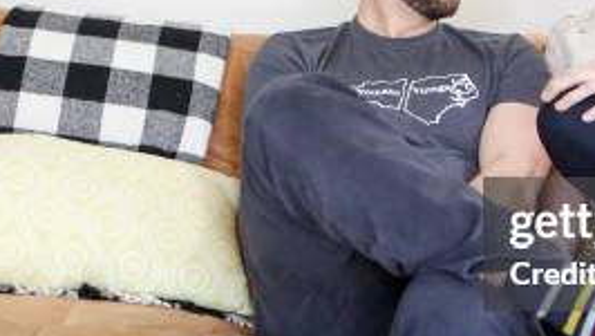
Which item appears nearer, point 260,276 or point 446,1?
point 260,276

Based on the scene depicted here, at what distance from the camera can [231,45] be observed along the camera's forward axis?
7.45ft

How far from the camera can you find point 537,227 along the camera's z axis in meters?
1.53

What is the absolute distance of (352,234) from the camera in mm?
1498

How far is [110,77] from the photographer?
2.20 meters

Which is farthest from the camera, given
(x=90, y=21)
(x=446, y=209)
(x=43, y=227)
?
(x=90, y=21)

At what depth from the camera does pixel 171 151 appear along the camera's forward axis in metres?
2.17

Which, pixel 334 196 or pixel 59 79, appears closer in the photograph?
pixel 334 196

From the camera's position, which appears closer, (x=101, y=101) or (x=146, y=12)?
(x=101, y=101)

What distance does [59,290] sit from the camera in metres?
1.89

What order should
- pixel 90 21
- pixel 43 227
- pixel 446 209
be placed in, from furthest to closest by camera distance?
pixel 90 21, pixel 43 227, pixel 446 209

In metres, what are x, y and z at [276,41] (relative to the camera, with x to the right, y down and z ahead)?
(-0.04, -0.22, 2.12)

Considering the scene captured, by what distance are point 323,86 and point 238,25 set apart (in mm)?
1038

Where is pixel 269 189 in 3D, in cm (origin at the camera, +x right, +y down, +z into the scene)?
(-4, 3, 158)

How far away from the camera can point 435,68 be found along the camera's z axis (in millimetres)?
2044

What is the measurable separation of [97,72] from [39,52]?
114 mm

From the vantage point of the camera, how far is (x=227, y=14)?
2.56 metres

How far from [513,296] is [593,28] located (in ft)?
2.21

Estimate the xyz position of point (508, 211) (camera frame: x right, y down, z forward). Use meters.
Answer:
(0.27, 0.06, 1.52)

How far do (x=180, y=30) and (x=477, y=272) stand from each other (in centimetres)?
98

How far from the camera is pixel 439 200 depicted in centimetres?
146

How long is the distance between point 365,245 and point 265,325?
291mm

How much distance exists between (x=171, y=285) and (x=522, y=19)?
1.06m
